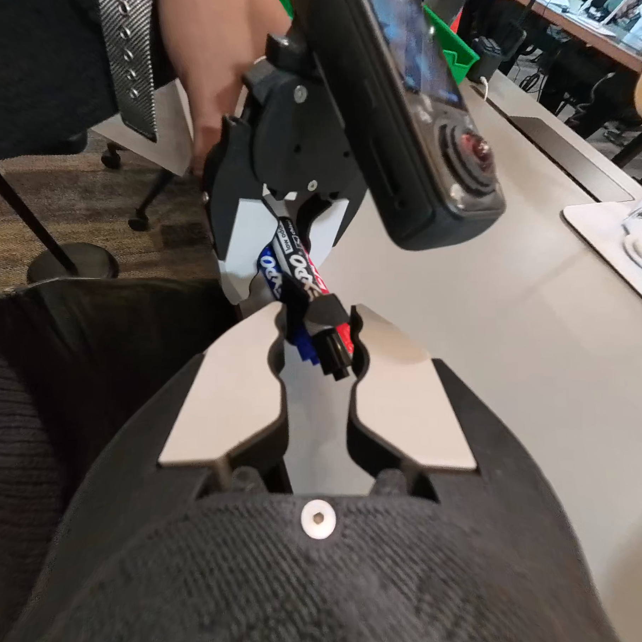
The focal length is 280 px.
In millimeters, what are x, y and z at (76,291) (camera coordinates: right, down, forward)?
(-232, -28, 268)

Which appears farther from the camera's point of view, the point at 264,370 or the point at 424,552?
the point at 264,370

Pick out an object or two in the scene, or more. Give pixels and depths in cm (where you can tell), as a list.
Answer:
- pale table (495, 313): 28.7 cm
- green bin (454, 52)
- strap (325, 310): 15.7 cm

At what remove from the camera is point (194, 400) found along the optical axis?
0.254 feet

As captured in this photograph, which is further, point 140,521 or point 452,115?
point 452,115

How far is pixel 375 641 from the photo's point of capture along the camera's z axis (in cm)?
3.8

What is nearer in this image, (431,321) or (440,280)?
(431,321)

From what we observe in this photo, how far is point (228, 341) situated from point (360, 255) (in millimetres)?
214

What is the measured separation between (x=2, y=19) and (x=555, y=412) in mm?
412

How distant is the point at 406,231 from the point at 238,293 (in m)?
0.136

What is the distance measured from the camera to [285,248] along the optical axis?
0.170m

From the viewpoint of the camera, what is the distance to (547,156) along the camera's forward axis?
1.698 ft

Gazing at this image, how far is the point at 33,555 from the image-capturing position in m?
0.140

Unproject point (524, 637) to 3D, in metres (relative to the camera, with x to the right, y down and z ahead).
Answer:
(0.028, 0.043, 0.039)

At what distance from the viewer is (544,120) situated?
60.1cm

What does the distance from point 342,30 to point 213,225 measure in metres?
0.092

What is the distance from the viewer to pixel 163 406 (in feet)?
0.248

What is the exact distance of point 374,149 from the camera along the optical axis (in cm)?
9.0
